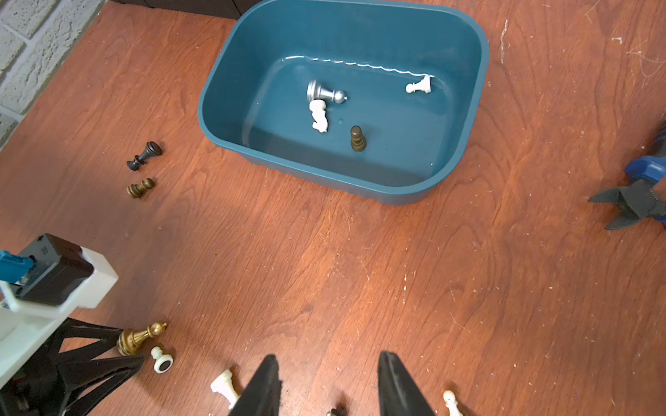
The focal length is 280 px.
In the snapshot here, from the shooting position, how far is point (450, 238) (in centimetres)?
24.6

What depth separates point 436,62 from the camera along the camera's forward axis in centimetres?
27.7

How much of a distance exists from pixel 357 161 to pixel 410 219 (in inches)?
3.03

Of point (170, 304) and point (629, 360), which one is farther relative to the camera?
point (170, 304)

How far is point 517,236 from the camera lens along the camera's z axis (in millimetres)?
235

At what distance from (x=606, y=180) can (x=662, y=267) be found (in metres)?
0.07

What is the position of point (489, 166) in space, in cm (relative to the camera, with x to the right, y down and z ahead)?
(14.5, -3.6, 25.6)

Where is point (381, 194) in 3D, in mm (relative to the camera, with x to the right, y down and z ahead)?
(36, -9, 207)

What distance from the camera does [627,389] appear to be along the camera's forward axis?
19.1cm

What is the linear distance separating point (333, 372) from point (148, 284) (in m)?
0.22

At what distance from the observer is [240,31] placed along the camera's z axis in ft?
0.97

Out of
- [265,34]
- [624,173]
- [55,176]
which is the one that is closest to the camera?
[624,173]

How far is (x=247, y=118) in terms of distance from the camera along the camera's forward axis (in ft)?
1.08

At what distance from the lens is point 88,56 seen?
0.46m

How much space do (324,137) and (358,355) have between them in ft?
0.66

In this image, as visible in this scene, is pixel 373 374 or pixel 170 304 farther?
pixel 170 304

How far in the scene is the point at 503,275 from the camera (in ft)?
0.75
